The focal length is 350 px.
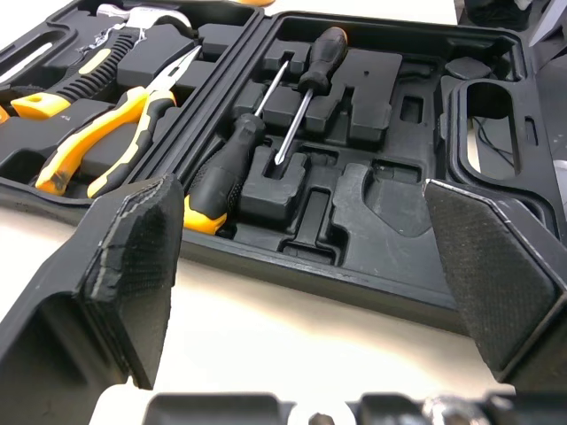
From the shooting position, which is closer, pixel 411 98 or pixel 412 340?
pixel 412 340

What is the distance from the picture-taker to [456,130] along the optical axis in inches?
8.21

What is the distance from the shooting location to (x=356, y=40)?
11.34 inches

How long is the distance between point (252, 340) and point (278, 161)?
91 millimetres

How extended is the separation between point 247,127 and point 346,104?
0.247 feet

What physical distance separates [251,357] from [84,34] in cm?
30.3

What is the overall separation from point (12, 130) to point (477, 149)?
0.298 metres

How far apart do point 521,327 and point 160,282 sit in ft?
0.237

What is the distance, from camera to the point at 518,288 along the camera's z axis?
0.208 ft

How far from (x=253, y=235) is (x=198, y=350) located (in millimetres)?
62

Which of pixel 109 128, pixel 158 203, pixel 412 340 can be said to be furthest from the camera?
pixel 109 128

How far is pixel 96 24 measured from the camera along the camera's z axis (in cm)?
30.7

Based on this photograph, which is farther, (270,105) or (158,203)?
(270,105)

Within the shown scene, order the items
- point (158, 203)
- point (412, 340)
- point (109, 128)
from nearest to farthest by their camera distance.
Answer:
1. point (158, 203)
2. point (412, 340)
3. point (109, 128)

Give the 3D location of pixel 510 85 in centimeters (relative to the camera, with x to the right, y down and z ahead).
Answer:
(15.2, -8.5, 23.1)

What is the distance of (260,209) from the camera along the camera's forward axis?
18.6 centimetres

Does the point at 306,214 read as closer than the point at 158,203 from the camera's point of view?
No

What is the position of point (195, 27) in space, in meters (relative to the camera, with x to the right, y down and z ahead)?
(-0.082, -0.171, 0.319)

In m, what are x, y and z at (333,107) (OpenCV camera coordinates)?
(0.033, -0.069, 0.231)

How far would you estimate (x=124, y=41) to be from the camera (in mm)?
282

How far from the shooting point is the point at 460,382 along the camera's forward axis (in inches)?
5.39

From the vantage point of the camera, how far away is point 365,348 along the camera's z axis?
0.151m

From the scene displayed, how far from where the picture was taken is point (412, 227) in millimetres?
184
